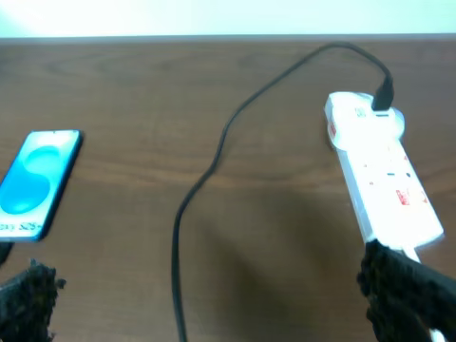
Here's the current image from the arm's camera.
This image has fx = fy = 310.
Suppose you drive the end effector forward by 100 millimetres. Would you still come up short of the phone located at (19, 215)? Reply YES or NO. YES
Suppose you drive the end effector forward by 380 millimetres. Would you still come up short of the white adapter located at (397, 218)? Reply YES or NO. NO
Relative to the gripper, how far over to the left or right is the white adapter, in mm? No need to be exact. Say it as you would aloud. one hundred eighty-one millimetres right
